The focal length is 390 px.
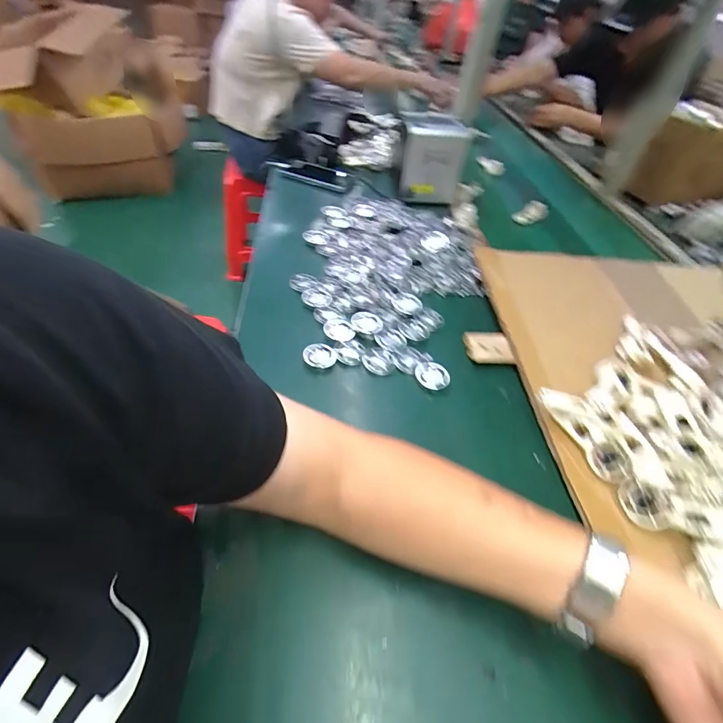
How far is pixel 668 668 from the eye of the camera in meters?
0.224

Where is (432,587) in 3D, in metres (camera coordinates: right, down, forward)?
(0.061, 0.193, 0.330)

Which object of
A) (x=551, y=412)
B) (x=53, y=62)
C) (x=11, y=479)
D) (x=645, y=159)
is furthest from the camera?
(x=53, y=62)

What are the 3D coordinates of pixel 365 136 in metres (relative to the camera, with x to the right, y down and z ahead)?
(0.011, -0.606, 1.041)

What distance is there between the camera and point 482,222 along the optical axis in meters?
1.037

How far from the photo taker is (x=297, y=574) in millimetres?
321

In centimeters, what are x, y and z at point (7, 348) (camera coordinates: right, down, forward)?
(-13.7, -0.5, 14.9)

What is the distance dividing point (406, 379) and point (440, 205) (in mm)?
526

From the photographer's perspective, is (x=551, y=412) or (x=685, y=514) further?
(x=551, y=412)

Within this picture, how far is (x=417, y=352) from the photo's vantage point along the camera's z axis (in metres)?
0.516

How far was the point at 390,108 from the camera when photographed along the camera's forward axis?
145.7cm

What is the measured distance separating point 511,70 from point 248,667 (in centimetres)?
242.3

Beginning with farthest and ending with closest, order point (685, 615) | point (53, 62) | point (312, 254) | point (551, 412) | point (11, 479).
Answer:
point (53, 62) > point (312, 254) > point (551, 412) > point (685, 615) > point (11, 479)

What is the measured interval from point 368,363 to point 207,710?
1.159 ft

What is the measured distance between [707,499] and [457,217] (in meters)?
0.599

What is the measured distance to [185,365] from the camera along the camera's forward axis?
0.219 m

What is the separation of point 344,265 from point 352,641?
0.502 metres

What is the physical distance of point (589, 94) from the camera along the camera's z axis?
1.781 m

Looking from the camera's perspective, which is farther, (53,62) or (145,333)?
(53,62)

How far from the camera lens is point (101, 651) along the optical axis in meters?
0.197

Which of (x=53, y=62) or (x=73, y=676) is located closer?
(x=73, y=676)

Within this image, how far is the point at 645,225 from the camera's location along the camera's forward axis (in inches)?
34.59

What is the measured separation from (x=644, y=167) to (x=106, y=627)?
4.529ft
